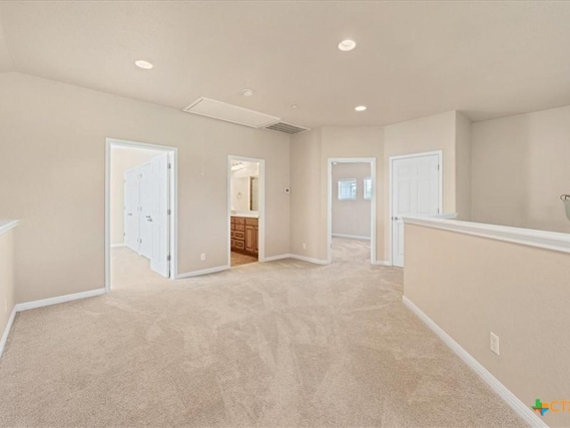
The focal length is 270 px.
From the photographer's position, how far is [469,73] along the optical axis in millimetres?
2964

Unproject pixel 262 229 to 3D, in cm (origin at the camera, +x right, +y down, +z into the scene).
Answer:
(-43, 30, 550)

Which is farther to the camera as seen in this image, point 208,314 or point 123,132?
point 123,132

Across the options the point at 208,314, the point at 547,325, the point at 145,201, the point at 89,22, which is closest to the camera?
the point at 547,325

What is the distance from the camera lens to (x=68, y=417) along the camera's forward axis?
1573mm

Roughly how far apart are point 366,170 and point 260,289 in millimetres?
6150

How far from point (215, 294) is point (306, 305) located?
1.22 metres

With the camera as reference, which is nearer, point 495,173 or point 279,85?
point 279,85

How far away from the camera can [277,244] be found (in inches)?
225

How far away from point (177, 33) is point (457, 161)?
422 centimetres

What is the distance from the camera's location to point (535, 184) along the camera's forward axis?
4.16m

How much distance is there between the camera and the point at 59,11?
2121mm

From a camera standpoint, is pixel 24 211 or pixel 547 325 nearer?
pixel 547 325

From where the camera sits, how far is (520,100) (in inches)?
146

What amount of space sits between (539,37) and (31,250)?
5.52 metres

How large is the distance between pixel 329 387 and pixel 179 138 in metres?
3.93

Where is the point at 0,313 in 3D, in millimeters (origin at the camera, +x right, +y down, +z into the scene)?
(-2284, 799, 2295)

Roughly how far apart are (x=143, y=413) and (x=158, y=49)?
2908 mm

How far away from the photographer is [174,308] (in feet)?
10.3

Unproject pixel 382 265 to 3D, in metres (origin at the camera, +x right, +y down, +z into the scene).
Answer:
(1.85, 0.97, 5.07)

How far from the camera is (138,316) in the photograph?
9.66ft

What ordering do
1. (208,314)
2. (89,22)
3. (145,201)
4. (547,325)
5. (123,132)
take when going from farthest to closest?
(145,201), (123,132), (208,314), (89,22), (547,325)

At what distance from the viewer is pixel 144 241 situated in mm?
5649
